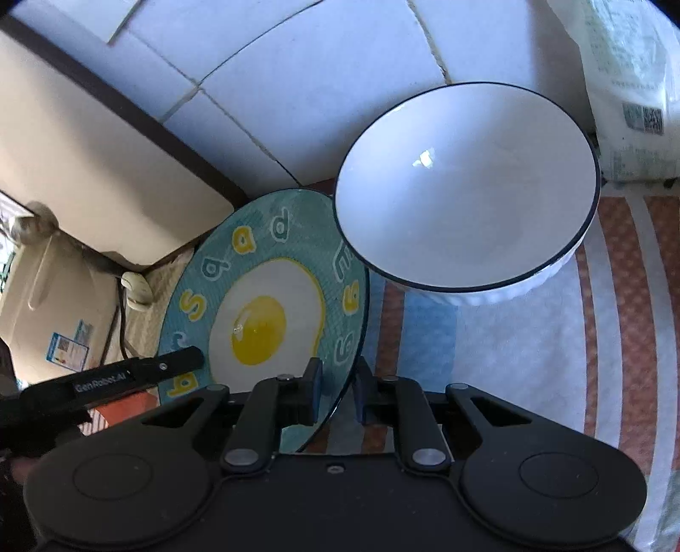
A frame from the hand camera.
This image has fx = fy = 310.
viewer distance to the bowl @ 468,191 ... 14 cm
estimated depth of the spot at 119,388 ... 15 cm
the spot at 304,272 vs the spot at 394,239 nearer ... the spot at 394,239
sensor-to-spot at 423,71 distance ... 15 cm
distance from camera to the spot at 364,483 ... 5 cm
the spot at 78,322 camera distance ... 36 cm
